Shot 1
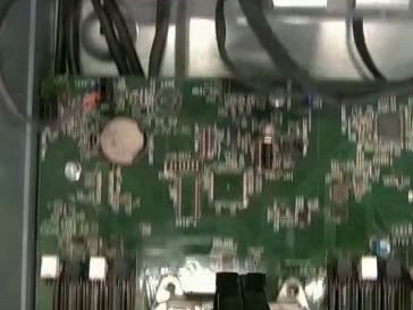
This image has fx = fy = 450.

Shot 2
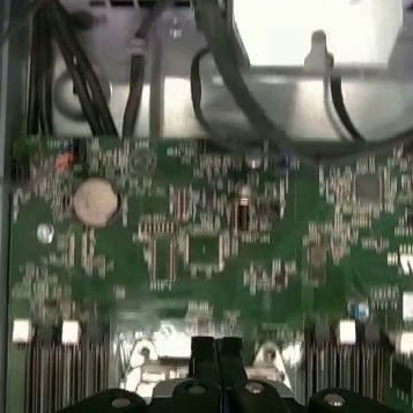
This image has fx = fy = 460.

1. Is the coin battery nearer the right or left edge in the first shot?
left
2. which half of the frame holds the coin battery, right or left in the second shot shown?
left
